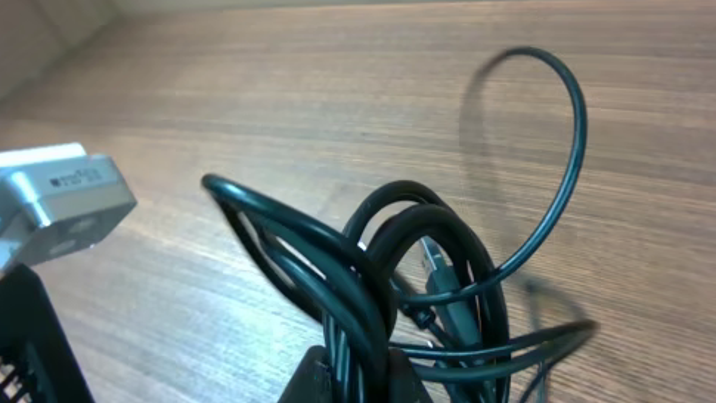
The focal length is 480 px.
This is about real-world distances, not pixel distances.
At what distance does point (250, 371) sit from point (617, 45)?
0.386m

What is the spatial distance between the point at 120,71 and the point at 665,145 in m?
0.641

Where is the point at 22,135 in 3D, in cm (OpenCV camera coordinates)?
(-42.2, -8.4, 59.9)

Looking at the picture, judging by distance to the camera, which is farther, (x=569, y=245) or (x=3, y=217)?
(x=569, y=245)

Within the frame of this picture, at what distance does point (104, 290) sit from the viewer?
1.212 ft

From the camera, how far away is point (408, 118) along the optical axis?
0.409 meters

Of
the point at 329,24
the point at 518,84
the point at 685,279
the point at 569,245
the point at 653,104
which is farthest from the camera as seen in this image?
the point at 329,24

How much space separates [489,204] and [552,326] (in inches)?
3.87

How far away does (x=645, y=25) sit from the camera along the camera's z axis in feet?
1.334

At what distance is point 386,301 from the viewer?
0.089 m

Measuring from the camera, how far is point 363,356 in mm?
85

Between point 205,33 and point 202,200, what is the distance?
13.84 inches

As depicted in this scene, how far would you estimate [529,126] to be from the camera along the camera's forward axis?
363 millimetres

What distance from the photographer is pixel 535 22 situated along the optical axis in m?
0.457

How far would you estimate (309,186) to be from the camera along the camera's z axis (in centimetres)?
38.6

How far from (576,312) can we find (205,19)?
64.0cm

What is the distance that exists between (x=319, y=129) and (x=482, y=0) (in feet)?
0.824

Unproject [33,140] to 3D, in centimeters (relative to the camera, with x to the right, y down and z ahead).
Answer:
(-39.7, -7.4, 58.1)

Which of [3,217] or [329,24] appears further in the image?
[329,24]

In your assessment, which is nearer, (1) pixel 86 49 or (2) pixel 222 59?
(2) pixel 222 59

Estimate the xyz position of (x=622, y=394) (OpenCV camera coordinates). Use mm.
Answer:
(125, 91, 225)

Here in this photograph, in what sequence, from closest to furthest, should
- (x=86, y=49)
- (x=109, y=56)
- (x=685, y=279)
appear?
(x=685, y=279), (x=109, y=56), (x=86, y=49)

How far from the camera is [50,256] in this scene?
0.176 metres
